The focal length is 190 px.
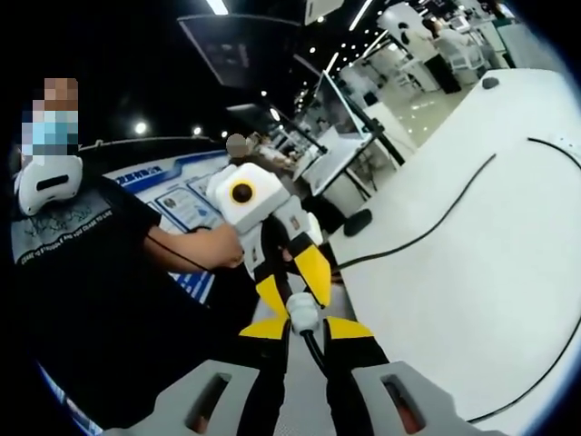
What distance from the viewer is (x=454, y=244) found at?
249 millimetres

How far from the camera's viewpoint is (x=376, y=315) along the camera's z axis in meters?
0.297

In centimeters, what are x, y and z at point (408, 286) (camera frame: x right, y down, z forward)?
(19.0, 10.4, 28.3)

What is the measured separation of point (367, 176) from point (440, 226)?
2207 mm

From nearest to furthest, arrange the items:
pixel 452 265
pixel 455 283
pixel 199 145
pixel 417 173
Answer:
1. pixel 455 283
2. pixel 452 265
3. pixel 417 173
4. pixel 199 145

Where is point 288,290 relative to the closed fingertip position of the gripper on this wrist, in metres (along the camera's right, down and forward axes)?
(-0.013, -0.008, 0.031)

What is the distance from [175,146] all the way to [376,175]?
119.87 inches

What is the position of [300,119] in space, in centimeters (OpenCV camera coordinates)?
(2.1, -297.3, 474.6)

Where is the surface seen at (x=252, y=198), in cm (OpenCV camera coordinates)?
(-4.9, -3.0, 19.9)

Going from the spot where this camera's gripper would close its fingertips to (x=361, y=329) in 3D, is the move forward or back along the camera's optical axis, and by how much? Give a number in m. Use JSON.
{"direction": "back", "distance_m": 0.041}

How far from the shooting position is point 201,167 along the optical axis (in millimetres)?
2760

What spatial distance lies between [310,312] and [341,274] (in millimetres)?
358

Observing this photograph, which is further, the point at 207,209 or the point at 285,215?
the point at 207,209

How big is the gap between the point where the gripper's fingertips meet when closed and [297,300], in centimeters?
1.2

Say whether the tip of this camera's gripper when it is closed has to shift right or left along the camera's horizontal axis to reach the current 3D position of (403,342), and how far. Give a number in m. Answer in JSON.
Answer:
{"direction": "right", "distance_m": 0.152}

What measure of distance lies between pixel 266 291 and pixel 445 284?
10.46 inches

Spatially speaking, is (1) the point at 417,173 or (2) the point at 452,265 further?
(1) the point at 417,173

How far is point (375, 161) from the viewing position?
7.650 feet

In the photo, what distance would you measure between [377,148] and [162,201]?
2.559 meters

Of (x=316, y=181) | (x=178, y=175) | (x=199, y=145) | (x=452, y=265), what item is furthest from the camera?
(x=199, y=145)

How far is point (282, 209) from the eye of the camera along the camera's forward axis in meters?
0.213

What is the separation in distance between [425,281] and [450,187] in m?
0.227

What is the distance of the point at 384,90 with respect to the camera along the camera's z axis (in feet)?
12.579

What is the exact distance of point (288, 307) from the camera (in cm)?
12.8

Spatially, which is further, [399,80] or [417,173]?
[399,80]

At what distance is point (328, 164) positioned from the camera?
0.698 meters

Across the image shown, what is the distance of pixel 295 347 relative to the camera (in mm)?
282
